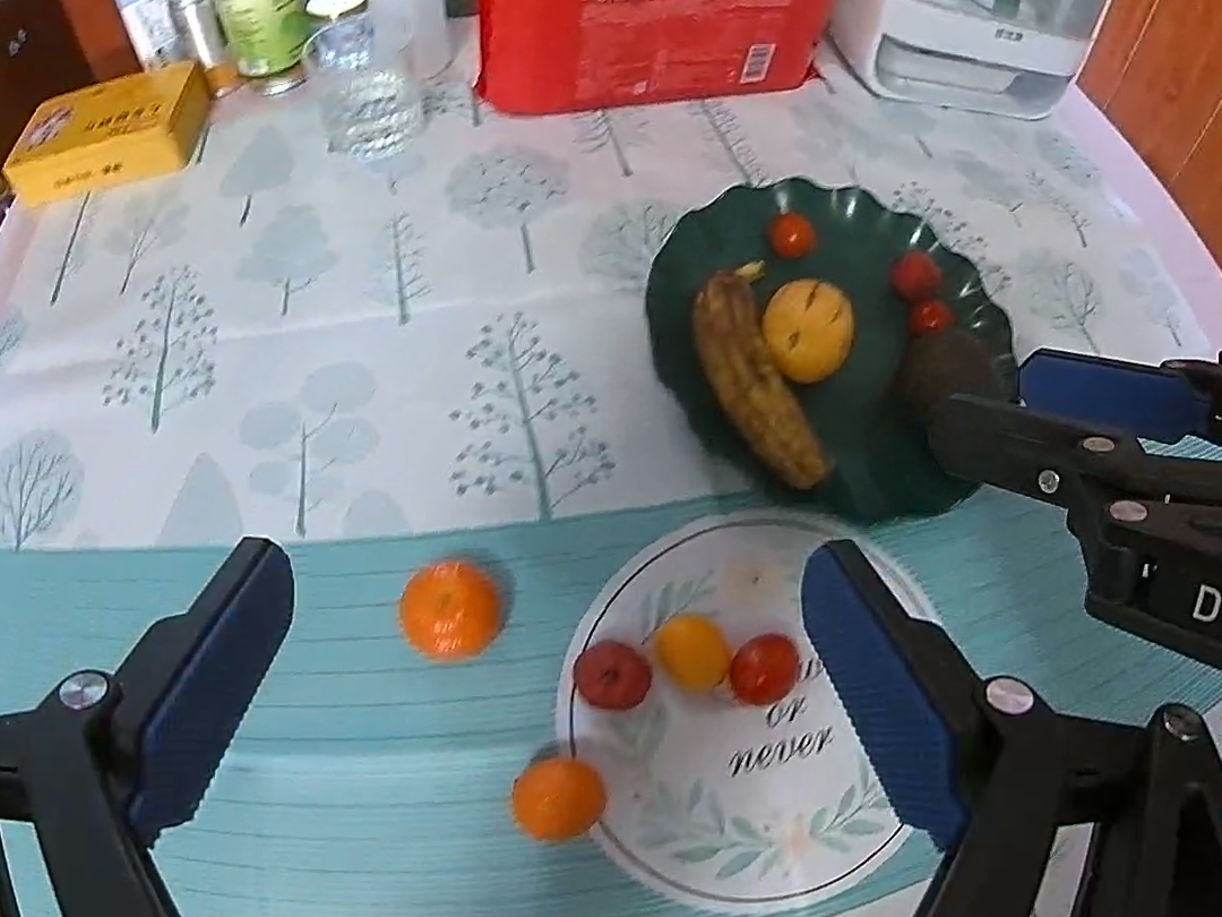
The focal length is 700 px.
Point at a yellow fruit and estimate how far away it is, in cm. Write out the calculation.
Location: (810, 325)
Edges: (794, 282), (825, 377)
Apparent span = √((825 − 794)² + (377 − 282)²) = 100 px
Actual span ≈ 5.2 cm
Depth = focal length × actual span / apparent span = 700 × 5.2 / 100 = 36.4 cm
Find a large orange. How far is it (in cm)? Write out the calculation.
Location: (452, 601)
Edges: (398, 610), (499, 610)
Apparent span = 499 − 398 = 101 px
Actual span ≈ 4.4 cm
Depth = focal length × actual span / apparent span = 700 × 4.4 / 101 = 30.5 cm
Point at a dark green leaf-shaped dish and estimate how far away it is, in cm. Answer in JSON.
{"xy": [885, 473], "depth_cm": 34.1}
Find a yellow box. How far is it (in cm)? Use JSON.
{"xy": [119, 131], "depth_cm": 46.5}
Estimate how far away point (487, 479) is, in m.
0.355
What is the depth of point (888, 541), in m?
0.328
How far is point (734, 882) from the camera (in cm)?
23.9
